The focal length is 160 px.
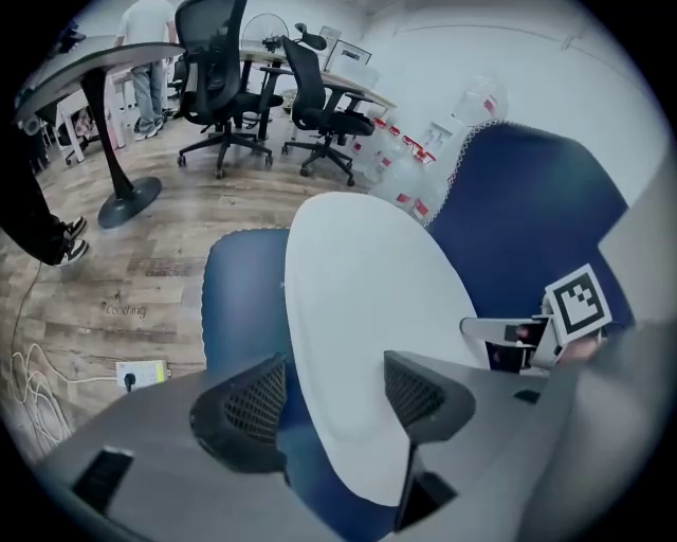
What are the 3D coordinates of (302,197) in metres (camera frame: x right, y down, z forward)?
(-0.223, -0.482, 0.955)

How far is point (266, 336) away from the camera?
11.9 centimetres

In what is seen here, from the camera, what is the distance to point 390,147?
1329mm

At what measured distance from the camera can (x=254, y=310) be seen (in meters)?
0.12

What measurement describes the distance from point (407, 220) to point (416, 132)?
1738 millimetres

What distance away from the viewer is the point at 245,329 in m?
0.11

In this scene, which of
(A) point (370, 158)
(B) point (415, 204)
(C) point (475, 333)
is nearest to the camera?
(C) point (475, 333)

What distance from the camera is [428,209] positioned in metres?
1.02

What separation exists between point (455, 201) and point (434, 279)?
0.20 m

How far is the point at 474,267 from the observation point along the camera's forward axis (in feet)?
0.81

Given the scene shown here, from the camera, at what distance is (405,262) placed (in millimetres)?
161

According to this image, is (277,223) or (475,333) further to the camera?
(277,223)

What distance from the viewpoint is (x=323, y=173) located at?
1225mm

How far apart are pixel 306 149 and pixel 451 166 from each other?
1.34m

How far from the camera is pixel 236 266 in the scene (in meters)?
0.13

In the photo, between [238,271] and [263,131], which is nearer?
[238,271]

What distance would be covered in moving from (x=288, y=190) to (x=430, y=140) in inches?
43.66

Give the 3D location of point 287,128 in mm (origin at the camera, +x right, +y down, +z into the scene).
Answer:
(-648, -1883, 1617)

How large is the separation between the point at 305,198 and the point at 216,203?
1.718 feet

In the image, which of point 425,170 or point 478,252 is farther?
point 425,170

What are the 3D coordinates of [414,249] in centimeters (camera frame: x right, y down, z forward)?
(9.1, -2.8, 17.8)

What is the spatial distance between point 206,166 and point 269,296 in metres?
1.32

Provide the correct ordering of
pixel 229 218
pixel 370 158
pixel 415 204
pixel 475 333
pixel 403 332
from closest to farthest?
pixel 403 332
pixel 475 333
pixel 229 218
pixel 415 204
pixel 370 158
